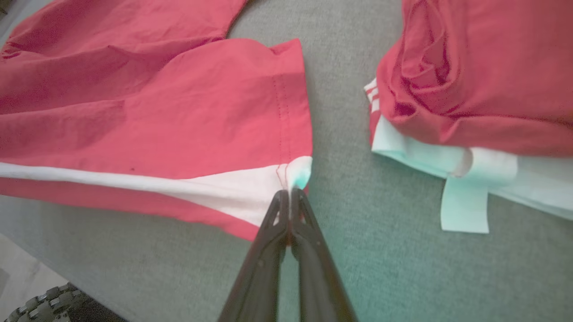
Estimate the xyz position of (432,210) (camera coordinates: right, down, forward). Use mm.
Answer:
(91, 20, 136)

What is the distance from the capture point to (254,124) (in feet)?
0.504

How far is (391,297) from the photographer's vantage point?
0.132 meters

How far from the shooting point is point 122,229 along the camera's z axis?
18.7 cm

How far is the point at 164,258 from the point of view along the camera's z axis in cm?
17.3

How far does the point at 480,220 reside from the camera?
0.419ft

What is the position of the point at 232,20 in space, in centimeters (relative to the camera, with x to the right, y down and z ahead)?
(-5.1, -14.8, 20.2)

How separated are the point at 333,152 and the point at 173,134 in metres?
0.122

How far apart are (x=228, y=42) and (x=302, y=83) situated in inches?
2.97

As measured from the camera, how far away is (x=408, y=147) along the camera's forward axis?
0.132 m

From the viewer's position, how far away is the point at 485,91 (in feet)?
0.365

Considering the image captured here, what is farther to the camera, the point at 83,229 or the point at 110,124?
the point at 83,229

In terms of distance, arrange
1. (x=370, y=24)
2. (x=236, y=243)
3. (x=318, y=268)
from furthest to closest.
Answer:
1. (x=370, y=24)
2. (x=236, y=243)
3. (x=318, y=268)

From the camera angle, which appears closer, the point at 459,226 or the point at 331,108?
the point at 459,226

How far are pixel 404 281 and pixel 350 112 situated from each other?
117 mm

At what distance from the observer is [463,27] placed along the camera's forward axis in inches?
4.77

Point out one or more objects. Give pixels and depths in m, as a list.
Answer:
- garment (157, 111): 0.176 m

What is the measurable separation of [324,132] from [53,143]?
0.712ft
